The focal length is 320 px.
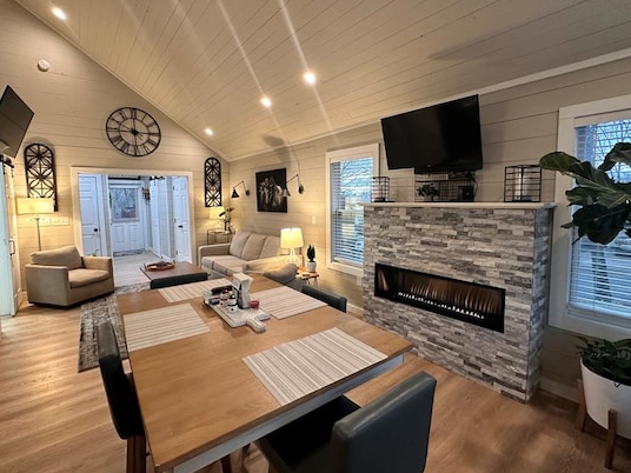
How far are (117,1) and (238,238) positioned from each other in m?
3.73

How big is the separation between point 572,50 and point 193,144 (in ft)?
19.0

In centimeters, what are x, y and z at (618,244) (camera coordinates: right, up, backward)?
(207, -5, -220)

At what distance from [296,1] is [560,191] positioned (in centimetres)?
243

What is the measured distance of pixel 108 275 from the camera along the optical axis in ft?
16.3

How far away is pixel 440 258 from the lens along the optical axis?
9.31 feet

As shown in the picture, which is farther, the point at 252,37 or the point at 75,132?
the point at 75,132

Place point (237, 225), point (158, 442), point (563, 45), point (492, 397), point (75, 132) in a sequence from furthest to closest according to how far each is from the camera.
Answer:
point (237, 225) > point (75, 132) > point (492, 397) > point (563, 45) > point (158, 442)

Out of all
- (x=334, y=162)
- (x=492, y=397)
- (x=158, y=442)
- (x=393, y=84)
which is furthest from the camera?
(x=334, y=162)

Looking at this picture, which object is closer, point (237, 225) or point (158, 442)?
point (158, 442)

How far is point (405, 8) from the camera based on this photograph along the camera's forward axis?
7.02ft

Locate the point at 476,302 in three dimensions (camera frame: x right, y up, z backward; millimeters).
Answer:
(1333, -549, -2693)

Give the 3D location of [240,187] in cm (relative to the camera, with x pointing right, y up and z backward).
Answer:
(-150, 99, -639)

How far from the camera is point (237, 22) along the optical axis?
2873 mm

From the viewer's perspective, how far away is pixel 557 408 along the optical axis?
7.72 ft

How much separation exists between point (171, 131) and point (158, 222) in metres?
3.44

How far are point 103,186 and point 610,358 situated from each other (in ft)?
28.8

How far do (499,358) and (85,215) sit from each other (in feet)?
26.9

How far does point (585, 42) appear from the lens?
1.99 meters

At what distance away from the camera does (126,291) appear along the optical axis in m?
5.24

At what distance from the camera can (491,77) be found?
2.48 m

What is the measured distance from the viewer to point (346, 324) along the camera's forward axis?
1.72 meters

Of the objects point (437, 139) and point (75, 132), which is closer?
point (437, 139)
